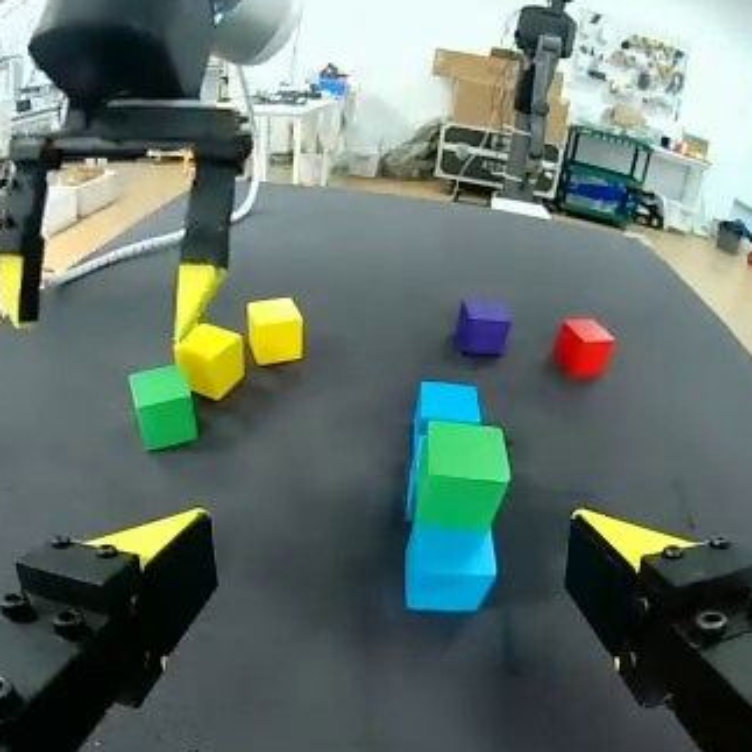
Judging by the image, how wide do you think the green cube near [464, 478] is?

3.0 cm

The yellow cube near [278, 327] — depth?
A: 55.4 cm
B: 29.8 cm
C: 8.6 cm
D: 16.0 cm

B

For this image, determine the depth of the purple cube near [483, 322].
A: 17.3 cm
B: 33.7 cm
C: 128.3 cm
D: 65.8 cm

B

